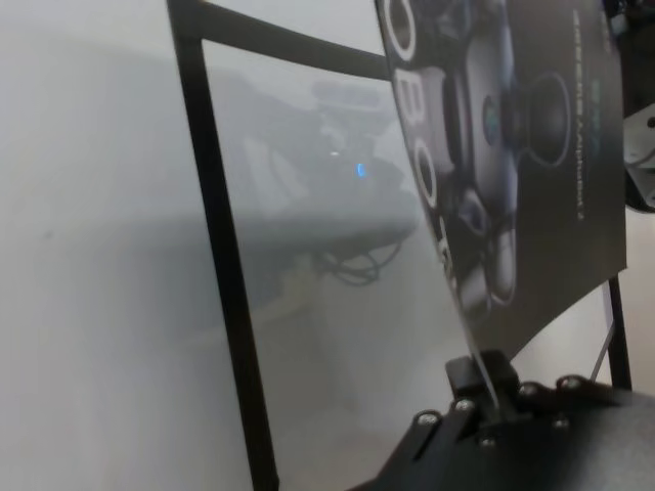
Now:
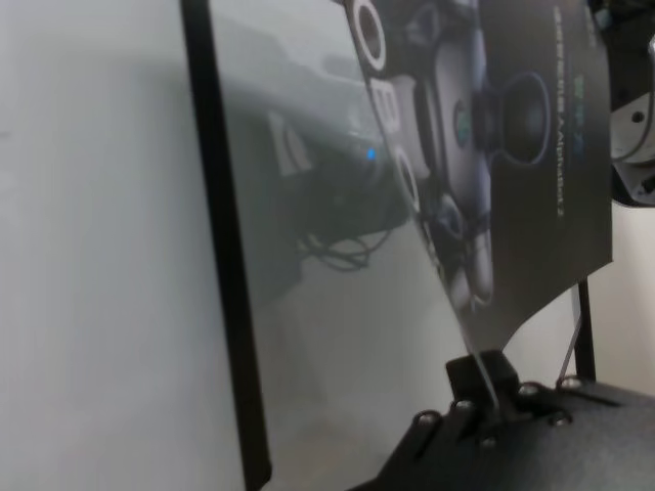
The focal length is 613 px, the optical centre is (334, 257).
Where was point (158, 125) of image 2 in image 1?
[169, 198]
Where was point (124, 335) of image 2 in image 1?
[145, 372]
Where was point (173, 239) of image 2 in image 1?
[184, 290]
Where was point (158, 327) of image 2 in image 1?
[173, 365]
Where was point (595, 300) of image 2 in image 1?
[629, 302]
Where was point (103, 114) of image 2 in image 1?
[124, 196]
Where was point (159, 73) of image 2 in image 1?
[169, 155]
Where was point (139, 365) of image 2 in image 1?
[158, 397]
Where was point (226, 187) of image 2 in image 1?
[230, 241]
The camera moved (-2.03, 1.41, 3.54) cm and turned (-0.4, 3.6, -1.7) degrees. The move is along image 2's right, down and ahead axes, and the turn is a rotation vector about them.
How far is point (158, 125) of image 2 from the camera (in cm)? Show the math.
Same point in image 1: (169, 198)
Lens distortion: small
Corrected for the turn = (169, 198) rotated by (0.4, -3.6, 1.7) degrees = (129, 187)
Disparity in y = 187 − 125 = 62 px
Pixels from centre = 187 − 257 = -70 px
Depth = (focal length × move down − pixels from centre × move ahead) ÷ disparity = (613 × 1.41 − (-70) × 3.54) ÷ 62 = (864.33 − (-247.8)) ÷ 62 = 1112.13 ÷ 62 = 17.9 cm
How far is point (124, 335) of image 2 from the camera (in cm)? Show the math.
Same point in image 1: (145, 372)
Lens distortion: small
Corrected for the turn = (145, 372) rotated by (0.4, -3.6, 1.7) degrees = (99, 364)
Disparity in y = 364 − 335 = 29 px
Pixels from centre = 364 − 257 = 107 px
Depth = (focal length × move down − pixels from centre × move ahead) ÷ disparity = (613 × 1.41 − 107 × 3.54) ÷ 29 = (864.33 − 378.78) ÷ 29 = 485.55 ÷ 29 = 16.7 cm
